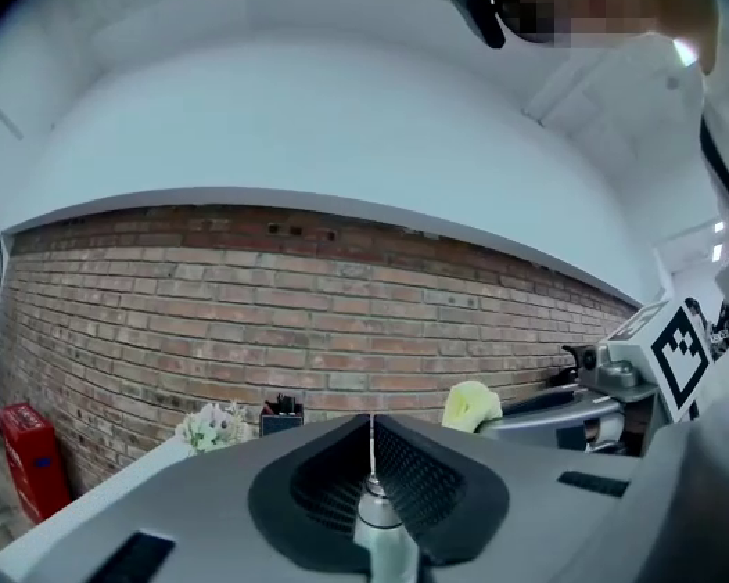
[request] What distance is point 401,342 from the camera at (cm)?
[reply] around 67.8 cm
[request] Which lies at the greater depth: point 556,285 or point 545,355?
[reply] point 556,285
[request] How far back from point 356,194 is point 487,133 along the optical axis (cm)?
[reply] around 26.8 cm
